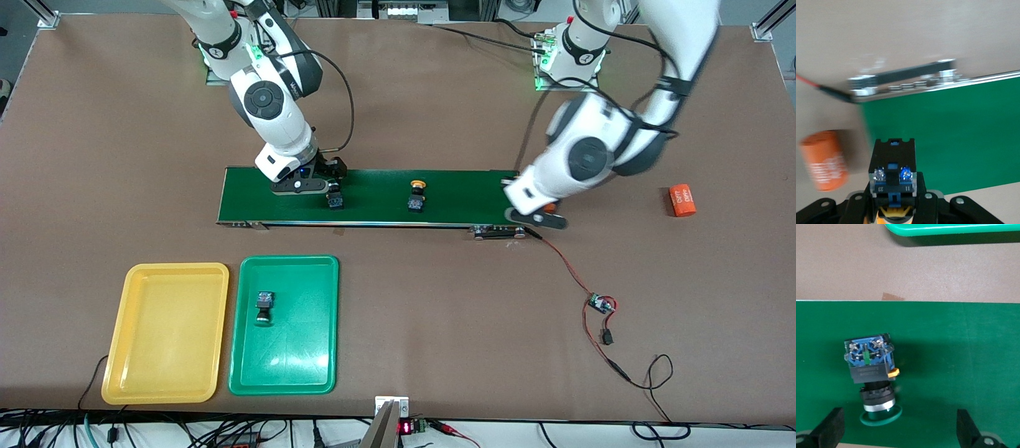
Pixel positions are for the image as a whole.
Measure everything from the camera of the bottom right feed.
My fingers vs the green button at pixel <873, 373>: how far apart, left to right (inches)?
0.9 to the left
